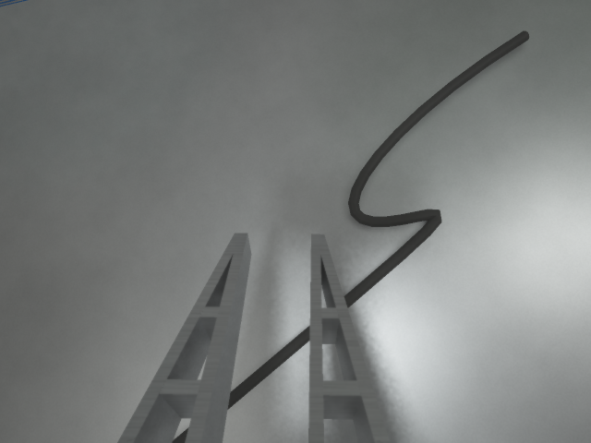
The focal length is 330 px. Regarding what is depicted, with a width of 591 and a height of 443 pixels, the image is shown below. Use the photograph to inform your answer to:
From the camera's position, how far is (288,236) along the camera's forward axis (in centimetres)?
17.3

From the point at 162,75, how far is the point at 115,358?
0.16m

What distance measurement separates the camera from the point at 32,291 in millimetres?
193

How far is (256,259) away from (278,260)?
1.2 cm

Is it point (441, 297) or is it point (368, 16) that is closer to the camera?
point (441, 297)

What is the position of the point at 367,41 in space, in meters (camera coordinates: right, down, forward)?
(0.041, -0.102, 0.188)

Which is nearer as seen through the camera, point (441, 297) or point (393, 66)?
point (441, 297)

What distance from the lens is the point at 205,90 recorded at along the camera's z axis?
0.657 feet

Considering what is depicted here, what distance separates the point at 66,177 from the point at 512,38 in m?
0.26

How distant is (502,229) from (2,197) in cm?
28.0

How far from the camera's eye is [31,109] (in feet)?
0.72

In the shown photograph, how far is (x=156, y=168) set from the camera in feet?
0.64

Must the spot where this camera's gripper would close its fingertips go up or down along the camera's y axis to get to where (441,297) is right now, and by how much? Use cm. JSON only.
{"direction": "down", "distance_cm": 2.8}

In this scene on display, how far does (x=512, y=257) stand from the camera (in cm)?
15.2

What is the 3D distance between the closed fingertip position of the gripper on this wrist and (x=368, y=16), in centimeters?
15.7

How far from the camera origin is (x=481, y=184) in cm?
16.1

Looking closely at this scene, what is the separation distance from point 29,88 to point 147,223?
128 millimetres

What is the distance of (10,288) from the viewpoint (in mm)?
196

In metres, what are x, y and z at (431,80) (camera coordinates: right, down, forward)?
(0.074, -0.076, 0.177)

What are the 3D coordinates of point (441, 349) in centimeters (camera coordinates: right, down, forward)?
(6.7, 5.9, 15.0)

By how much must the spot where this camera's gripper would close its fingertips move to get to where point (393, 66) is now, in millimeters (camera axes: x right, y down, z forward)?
(60, -93, 71)

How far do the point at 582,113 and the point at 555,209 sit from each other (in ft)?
0.17

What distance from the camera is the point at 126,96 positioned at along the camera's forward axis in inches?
8.24
